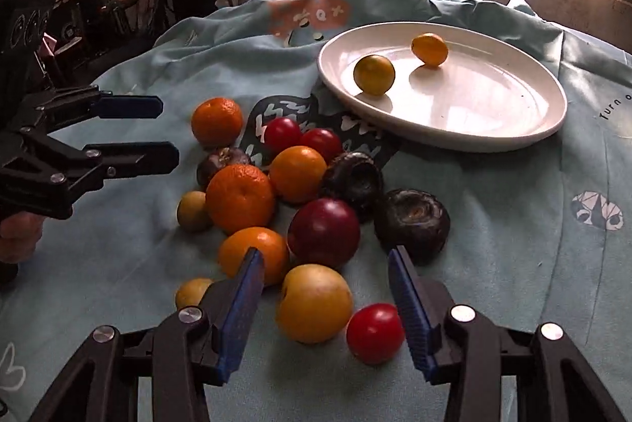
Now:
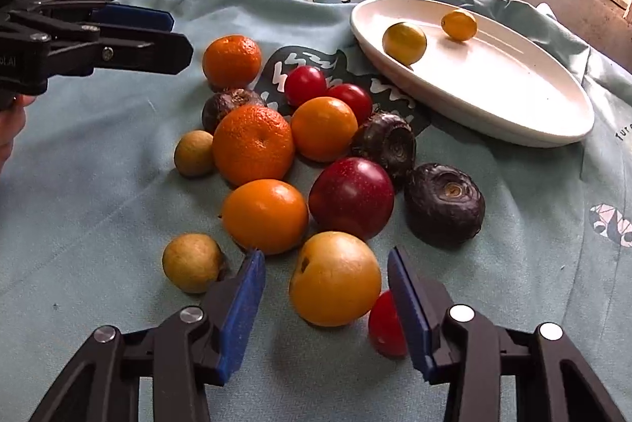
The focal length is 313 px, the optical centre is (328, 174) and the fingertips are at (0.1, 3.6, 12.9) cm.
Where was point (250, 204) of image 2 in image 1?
[239, 249]
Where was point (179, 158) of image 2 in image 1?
[181, 217]
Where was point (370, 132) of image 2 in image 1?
[334, 173]
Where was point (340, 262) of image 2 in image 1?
[314, 289]
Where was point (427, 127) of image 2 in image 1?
[394, 155]
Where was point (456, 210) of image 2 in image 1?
[418, 230]
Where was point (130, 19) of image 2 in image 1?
[124, 108]
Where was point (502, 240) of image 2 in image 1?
[469, 250]
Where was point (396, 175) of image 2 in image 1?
[364, 205]
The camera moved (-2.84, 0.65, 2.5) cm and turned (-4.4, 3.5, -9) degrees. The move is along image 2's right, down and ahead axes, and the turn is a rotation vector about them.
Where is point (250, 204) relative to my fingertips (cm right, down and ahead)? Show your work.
Match in image 1: (239, 249)
Lens distortion: too large to triangulate
Depth ~ 13.1 cm
Right of the camera = (x - centre x) * depth / focal length = (250 - 328) * 13.1 / 313 = -3.3 cm
Down from the camera = (y - centre y) * depth / focal length = (204 - 174) * 13.1 / 313 = 1.3 cm
Offset = (right, down, depth) - fingertips = (-3.3, 1.3, 13.1) - (0.1, 3.6, 12.9) = (-3.4, -2.3, 0.2) cm
Between the fingers? no
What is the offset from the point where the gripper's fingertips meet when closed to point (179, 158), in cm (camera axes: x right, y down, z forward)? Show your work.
Match in image 1: (181, 217)
Lens distortion: too large to triangulate
Depth ~ 16.1 cm
Right of the camera ~ -8.3 cm
Down from the camera ~ -0.9 cm
Offset = (right, down, depth) - fingertips = (-8.3, -0.9, 16.1) - (0.1, 3.6, 12.9) = (-8.4, -4.5, 3.2) cm
Between the fingers? no
